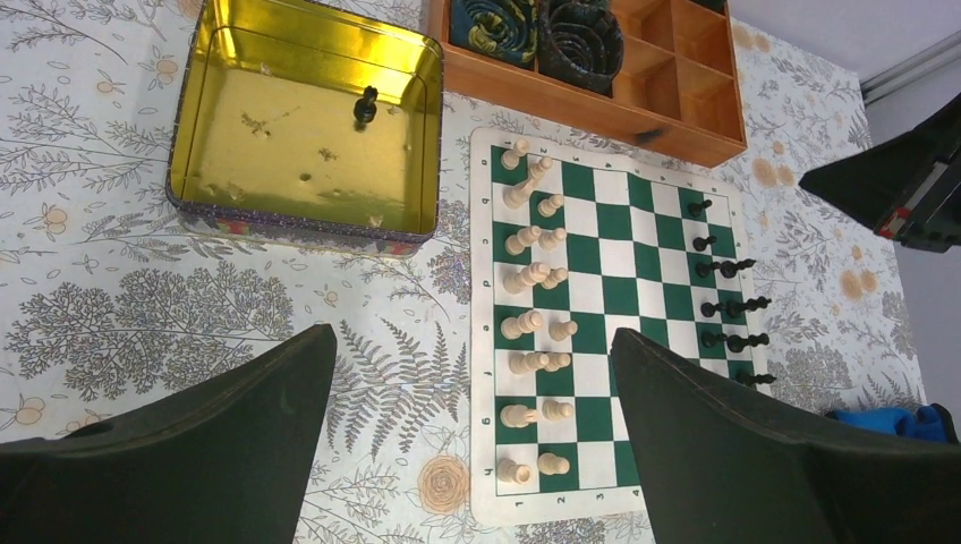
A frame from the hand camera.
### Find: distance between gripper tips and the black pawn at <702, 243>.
433 millimeters.

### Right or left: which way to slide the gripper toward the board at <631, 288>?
Right.

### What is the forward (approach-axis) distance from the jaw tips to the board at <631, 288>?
210 millimeters.

